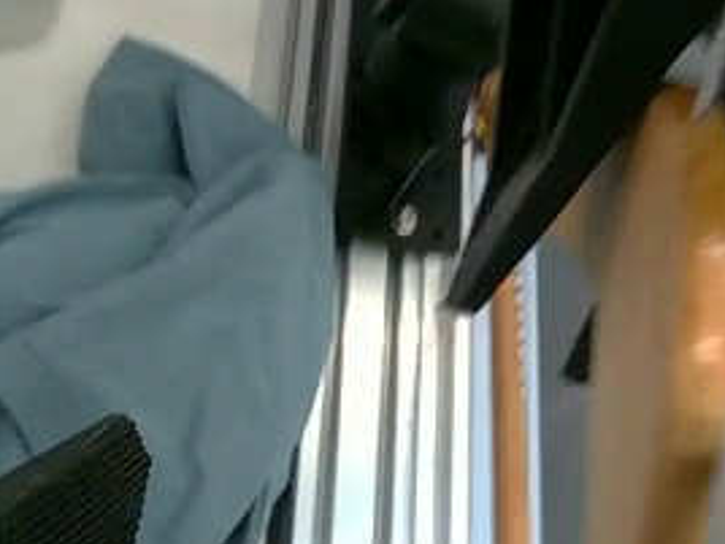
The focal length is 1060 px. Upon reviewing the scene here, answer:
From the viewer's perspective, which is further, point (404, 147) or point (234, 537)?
point (404, 147)

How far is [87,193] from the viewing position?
0.49 meters

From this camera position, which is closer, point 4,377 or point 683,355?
point 683,355

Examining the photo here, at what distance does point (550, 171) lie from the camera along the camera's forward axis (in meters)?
0.18

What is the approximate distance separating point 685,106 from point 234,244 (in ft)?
1.00

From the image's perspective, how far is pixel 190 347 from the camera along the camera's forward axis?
43.6 cm

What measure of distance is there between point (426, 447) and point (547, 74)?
35.4 cm

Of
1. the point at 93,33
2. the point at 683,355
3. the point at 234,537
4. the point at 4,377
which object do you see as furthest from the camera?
the point at 93,33

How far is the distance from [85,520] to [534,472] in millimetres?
435

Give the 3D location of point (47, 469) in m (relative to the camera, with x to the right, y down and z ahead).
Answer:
(-0.036, 0.023, 0.125)

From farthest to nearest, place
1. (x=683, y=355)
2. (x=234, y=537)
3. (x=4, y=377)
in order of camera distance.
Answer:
(x=234, y=537) → (x=4, y=377) → (x=683, y=355)

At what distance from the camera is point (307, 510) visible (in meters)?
0.49

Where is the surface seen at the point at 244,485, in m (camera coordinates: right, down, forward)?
(-0.049, 0.091, 0.449)

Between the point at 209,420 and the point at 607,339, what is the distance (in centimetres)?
28.1

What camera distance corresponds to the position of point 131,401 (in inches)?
16.42

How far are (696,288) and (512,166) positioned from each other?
0.06 m

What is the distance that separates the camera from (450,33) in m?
0.50

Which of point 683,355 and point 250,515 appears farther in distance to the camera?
point 250,515

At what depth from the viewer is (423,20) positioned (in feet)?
1.63

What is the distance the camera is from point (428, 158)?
0.59 metres

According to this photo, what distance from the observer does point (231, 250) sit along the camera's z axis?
451 mm

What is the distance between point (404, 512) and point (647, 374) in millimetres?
366

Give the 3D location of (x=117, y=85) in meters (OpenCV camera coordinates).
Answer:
(-0.121, -0.093, 0.543)
